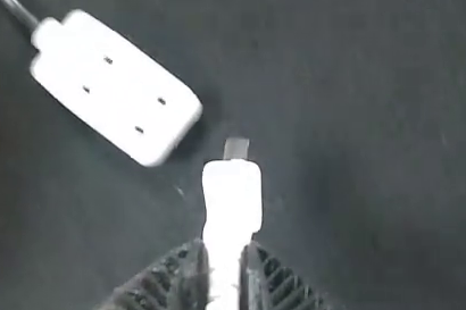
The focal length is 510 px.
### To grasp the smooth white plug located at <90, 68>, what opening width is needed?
I'd estimate 2.9cm.

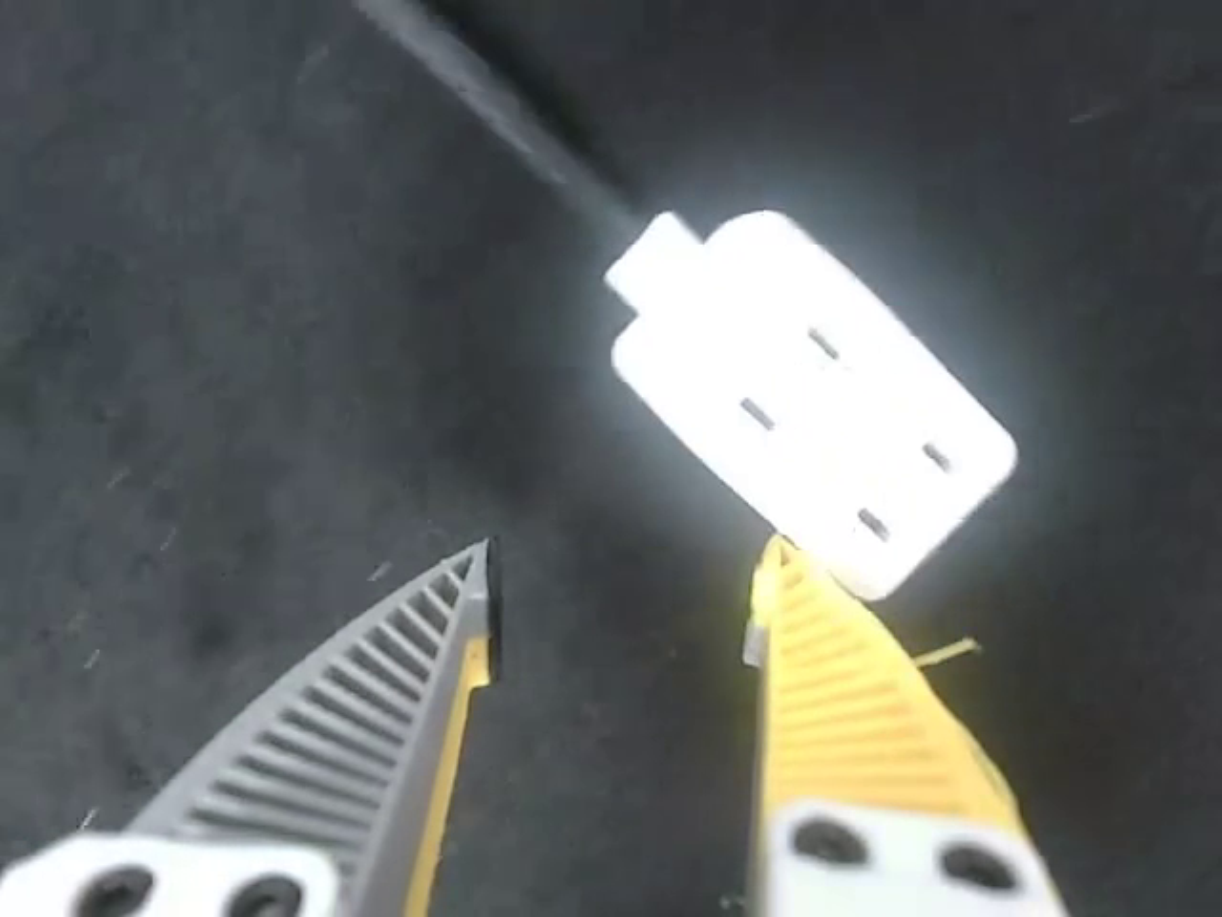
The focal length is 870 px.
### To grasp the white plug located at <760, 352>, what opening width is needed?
I'd estimate 3.6cm.

